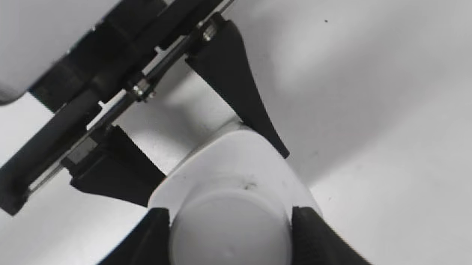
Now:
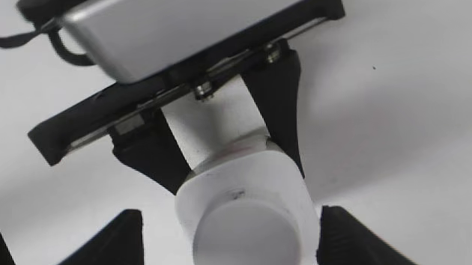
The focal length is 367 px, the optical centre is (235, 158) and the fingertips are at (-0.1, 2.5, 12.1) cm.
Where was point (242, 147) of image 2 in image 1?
[211, 137]
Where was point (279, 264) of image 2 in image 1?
[265, 260]
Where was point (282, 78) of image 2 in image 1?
[225, 55]
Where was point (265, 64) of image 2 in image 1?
[204, 43]
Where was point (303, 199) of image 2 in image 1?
[286, 176]
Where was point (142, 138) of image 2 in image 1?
[96, 160]
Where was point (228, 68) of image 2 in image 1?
[166, 59]
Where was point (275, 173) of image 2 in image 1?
[243, 156]
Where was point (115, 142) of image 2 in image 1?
[73, 173]
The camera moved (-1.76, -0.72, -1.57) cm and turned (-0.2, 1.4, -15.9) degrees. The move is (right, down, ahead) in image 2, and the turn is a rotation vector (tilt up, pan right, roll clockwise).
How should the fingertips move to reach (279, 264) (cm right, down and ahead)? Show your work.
In image 1: (265, 260)
Lens distortion: small
Corrected for the turn = (265, 260) rotated by (0.2, -1.4, 15.9) degrees = (227, 262)
Disparity in x = 227 − 279 = -52 px
Pixels from centre = 227 − 235 = -8 px
Depth = (focal length × move right − pixels from centre × move ahead) / disparity = (367 × (-1.76) − (-8) × (-1.57)) / (-52) = (-645.92 − 12.56) / (-52) = -658.48 / (-52) = 12.7 cm
Right of the camera = (x − centre x) × depth / focal length = (279 − 235) × 12.7 / 367 = 1.5 cm
Down from the camera = (y − centre y) × depth / focal length = (264 − 158) × 12.7 / 367 = 3.7 cm
From the fingertips = (right, down, depth) − fingertips = (1.5, 3.7, 12.7) − (-0.1, 2.5, 12.1) = (1.6, 1.2, 0.6) cm
Would closing now pinch that exact spot? maybe
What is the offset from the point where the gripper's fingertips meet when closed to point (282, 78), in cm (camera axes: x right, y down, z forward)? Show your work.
In image 1: (225, 55)
Lens distortion: small
Corrected for the turn = (225, 55) rotated by (0.2, -1.4, 15.9) degrees = (245, 54)
Disparity in x = 245 − 282 = -37 px
Pixels from centre = 245 − 235 = 10 px
Depth = (focal length × move right − pixels from centre × move ahead) / disparity = (367 × (-1.76) − 10 × (-1.57)) / (-37) = (-645.92 − (-15.7)) / (-37) = -630.22 / (-37) = 17.0 cm
Right of the camera = (x − centre x) × depth / focal length = (282 − 235) × 17.0 / 367 = 2.2 cm
Down from the camera = (y − centre y) × depth / focal length = (78 − 158) × 17.0 / 367 = -3.7 cm
From the fingertips = (right, down, depth) − fingertips = (2.2, -3.7, 17.0) − (-0.1, 2.5, 12.1) = (2.3, -6.2, 4.9) cm
Would closing now pinch that exact spot? no
